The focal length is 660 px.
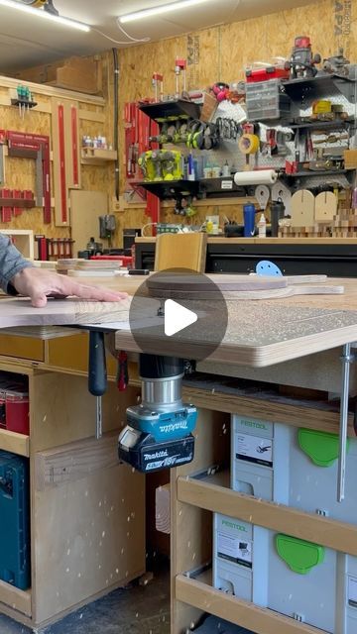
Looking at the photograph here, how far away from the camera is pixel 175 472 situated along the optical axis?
1.54m

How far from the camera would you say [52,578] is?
2027 mm

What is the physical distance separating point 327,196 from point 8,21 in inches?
137

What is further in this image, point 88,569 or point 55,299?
point 88,569

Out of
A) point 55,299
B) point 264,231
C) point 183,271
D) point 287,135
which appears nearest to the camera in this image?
point 55,299

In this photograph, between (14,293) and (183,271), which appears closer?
(14,293)

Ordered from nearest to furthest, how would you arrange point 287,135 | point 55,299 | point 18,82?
1. point 55,299
2. point 287,135
3. point 18,82

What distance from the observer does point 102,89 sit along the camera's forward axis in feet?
21.2

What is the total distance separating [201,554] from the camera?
1.64m

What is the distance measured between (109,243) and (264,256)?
363 centimetres

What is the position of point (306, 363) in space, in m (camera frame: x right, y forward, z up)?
(0.24, 1.21, -0.09)

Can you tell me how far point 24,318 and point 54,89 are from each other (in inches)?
217

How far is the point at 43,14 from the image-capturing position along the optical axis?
5.25m

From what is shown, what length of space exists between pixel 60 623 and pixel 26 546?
276 millimetres

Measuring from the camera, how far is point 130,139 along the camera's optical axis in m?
6.06

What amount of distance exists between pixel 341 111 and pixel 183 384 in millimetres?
3382

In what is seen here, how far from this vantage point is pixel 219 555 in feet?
5.09

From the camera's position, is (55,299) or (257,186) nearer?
(55,299)

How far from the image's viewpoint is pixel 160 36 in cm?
588

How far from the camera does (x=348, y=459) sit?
1338 mm

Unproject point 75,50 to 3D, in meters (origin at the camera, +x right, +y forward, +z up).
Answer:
(-0.99, 6.32, 2.57)

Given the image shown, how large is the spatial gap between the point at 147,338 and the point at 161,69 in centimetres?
561

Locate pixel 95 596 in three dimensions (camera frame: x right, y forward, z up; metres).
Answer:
(-0.28, 2.18, -0.93)
